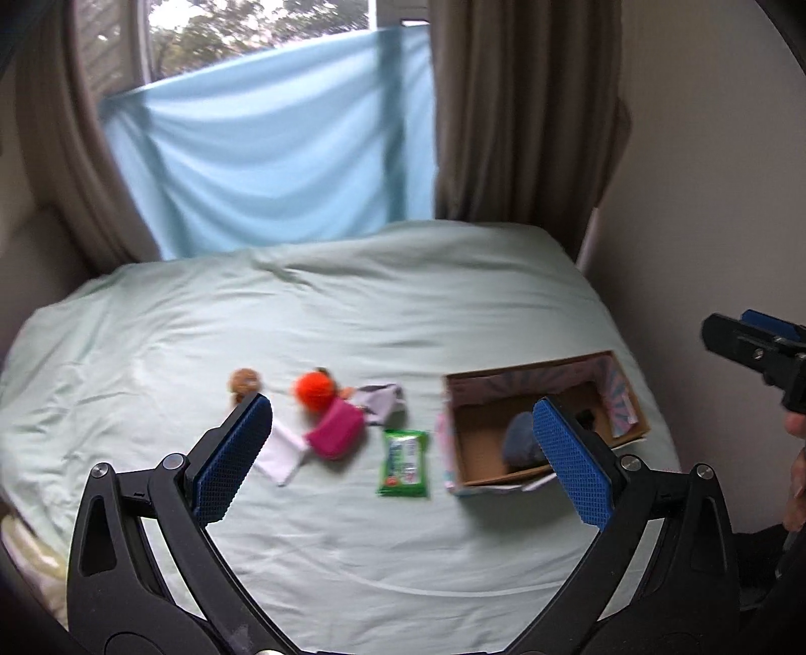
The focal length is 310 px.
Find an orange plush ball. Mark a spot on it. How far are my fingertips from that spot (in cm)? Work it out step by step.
Where the fingertips would meet: at (403, 390), depth ≈ 13.1 cm
Orange plush ball: at (315, 392), depth ≈ 49.9 cm
Ahead = object depth − fingertip depth = 49.9 − 13.1 = 36.8 cm
Right of the fingertips ≈ -14.9 cm
Down from the fingertips ≈ 10.6 cm
Total distance = √(ahead² + right² + down²) = √(36.8² + (-14.9)² + 10.6²) = 41.1 cm
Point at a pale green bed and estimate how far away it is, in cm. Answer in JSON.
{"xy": [353, 313], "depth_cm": 69.8}
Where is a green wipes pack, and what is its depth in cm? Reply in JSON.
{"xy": [404, 462], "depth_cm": 44.2}
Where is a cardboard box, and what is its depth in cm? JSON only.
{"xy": [636, 418], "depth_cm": 37.9}
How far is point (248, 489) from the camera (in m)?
0.415
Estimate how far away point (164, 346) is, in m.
0.629
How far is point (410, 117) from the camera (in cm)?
86.4
